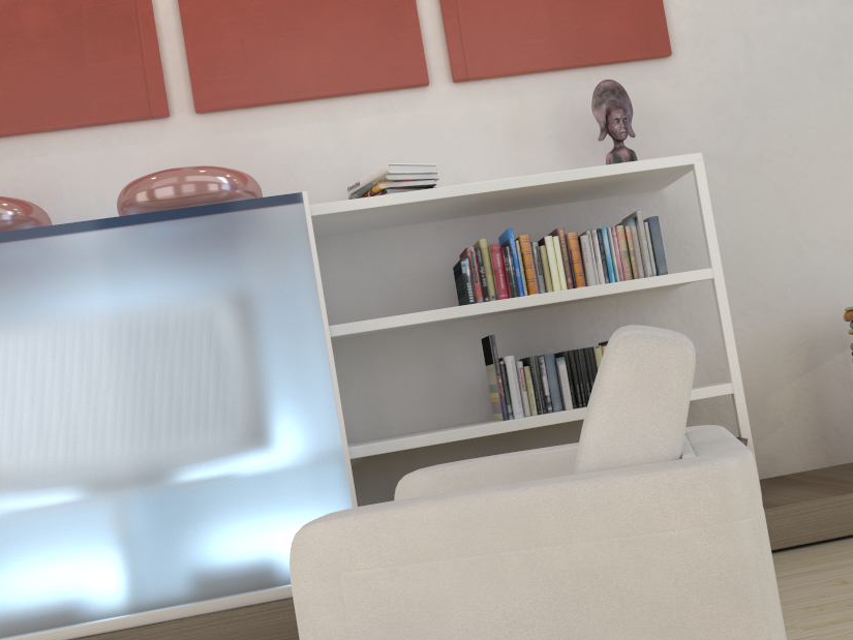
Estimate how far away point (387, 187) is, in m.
3.731
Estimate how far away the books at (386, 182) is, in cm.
374.5
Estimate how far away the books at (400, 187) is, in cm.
372.5
